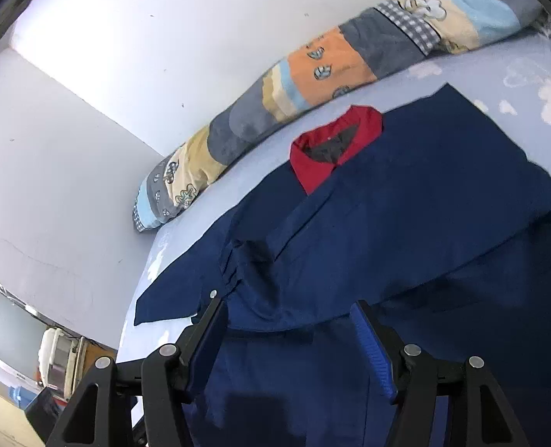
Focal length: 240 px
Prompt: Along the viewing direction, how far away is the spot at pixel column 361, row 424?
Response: Seen from the camera, the spot at pixel column 361, row 424 lies at a depth of 12.2 cm.

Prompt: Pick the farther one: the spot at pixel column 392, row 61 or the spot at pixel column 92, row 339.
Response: Between the spot at pixel column 392, row 61 and the spot at pixel column 92, row 339, the one lying at greater depth is the spot at pixel column 92, row 339.

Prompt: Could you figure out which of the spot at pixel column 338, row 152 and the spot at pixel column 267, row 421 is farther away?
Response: Seen from the camera, of the spot at pixel column 338, row 152 and the spot at pixel column 267, row 421 the further one is the spot at pixel column 338, row 152.

